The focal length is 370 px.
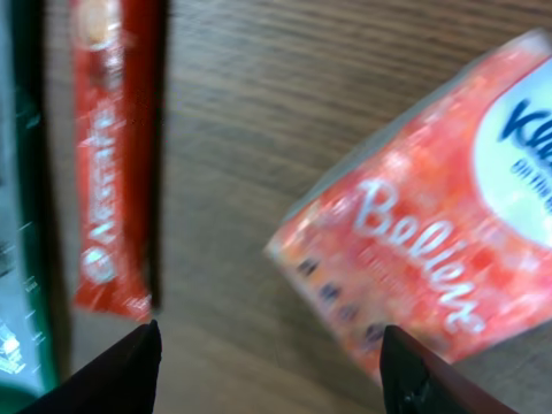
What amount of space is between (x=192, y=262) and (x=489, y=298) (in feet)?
0.31

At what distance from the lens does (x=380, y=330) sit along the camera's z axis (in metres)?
0.09

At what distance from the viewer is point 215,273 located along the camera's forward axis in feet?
0.45

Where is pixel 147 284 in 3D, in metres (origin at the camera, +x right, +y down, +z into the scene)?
(-0.050, 0.030, 0.144)

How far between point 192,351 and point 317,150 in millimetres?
95

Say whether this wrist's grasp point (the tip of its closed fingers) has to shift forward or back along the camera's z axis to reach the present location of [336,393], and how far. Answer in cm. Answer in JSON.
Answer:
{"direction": "forward", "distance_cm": 3.8}

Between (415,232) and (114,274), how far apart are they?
0.11 m

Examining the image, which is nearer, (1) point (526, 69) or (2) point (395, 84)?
(1) point (526, 69)

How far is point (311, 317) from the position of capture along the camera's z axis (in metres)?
0.13

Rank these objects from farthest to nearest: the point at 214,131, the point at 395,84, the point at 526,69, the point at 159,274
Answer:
1. the point at 159,274
2. the point at 214,131
3. the point at 395,84
4. the point at 526,69

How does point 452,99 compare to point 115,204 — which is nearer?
point 452,99

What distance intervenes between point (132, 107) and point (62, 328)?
116mm

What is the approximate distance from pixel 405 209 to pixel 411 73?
4.1 centimetres

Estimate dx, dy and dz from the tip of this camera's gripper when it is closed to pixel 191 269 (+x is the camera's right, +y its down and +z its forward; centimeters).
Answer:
(-3.0, -1.1, 4.4)

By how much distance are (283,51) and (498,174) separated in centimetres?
6.7

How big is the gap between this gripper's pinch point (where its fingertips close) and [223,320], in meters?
0.05

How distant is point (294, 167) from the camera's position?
0.381ft

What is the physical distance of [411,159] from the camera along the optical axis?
7.8 centimetres

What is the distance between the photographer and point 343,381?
131 mm

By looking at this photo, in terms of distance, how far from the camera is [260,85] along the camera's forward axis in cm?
11.3

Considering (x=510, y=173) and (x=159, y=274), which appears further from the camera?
(x=159, y=274)

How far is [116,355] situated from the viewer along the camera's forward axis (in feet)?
0.24

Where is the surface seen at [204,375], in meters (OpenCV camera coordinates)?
(-0.029, 0.068, 0.150)

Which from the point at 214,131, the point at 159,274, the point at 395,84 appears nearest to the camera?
the point at 395,84

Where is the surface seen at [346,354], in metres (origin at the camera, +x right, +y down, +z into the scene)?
(0.024, 0.050, 0.127)

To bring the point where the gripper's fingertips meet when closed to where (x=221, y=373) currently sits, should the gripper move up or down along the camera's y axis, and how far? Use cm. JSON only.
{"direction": "down", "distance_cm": 3.1}

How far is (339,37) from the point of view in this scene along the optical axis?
0.337ft
